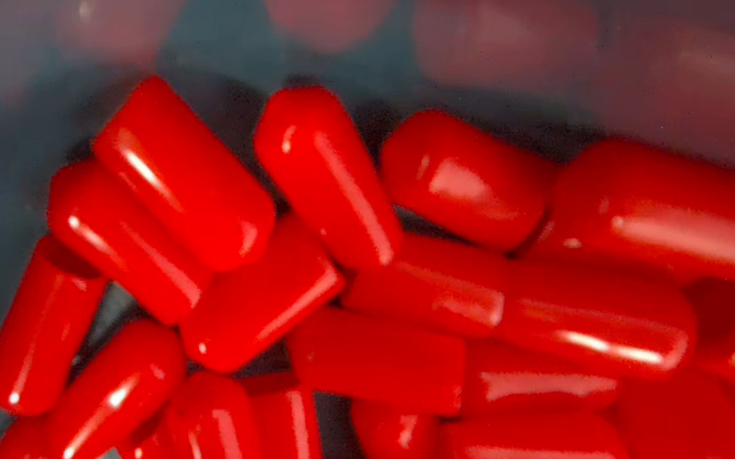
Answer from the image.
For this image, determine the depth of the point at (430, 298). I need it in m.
About 0.074 m from the camera.
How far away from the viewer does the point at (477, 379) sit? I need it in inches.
3.1 in, roughly.
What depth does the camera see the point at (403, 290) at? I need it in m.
0.073 m or so.
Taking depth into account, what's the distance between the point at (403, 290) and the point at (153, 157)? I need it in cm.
3.6 cm or so.
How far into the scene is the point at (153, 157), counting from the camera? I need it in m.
The point at (153, 157) sits about 0.057 m away.
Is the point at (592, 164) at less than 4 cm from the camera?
nope
